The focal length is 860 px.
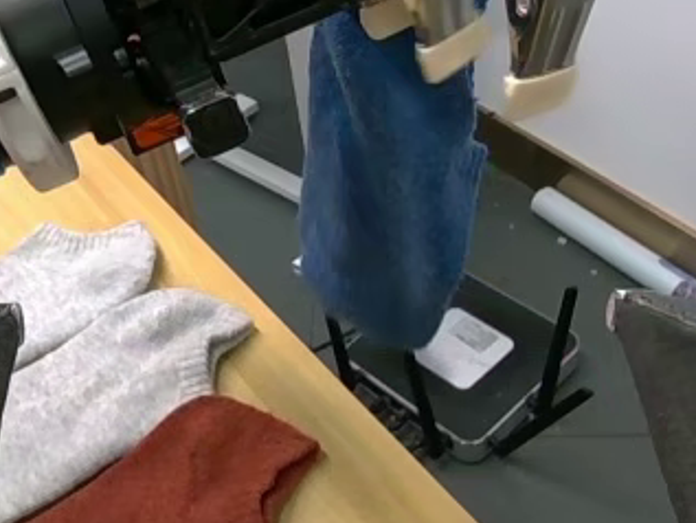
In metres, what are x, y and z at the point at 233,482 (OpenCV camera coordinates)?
(-0.047, 0.089, 0.347)

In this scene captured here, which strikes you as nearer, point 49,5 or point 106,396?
point 49,5

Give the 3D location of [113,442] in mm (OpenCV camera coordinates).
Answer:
(-103, 79, 368)

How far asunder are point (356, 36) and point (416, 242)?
93 mm

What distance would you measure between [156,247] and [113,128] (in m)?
0.265

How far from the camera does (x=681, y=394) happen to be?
96 mm

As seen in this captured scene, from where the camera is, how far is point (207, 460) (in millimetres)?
357

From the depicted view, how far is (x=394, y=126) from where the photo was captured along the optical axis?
0.271 metres

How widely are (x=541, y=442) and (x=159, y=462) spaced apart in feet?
2.661

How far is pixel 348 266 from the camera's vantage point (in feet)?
1.082

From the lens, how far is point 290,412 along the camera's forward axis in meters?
0.377

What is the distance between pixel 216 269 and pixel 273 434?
0.110m

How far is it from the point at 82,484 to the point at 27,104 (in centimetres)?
23.3

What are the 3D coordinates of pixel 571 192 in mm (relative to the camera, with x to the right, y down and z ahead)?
(353, -111, 1411)

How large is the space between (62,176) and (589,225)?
1.213 m

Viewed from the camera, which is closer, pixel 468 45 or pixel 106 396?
pixel 468 45

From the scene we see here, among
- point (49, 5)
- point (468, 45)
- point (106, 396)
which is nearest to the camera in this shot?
point (49, 5)

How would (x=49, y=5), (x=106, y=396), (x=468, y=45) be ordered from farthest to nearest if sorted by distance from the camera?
(x=106, y=396)
(x=468, y=45)
(x=49, y=5)

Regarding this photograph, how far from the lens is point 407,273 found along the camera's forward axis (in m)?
0.325

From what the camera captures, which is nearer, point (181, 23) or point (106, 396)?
point (181, 23)

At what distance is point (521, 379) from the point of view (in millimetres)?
1114

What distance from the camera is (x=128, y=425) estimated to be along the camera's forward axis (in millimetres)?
374

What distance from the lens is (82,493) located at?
352 millimetres
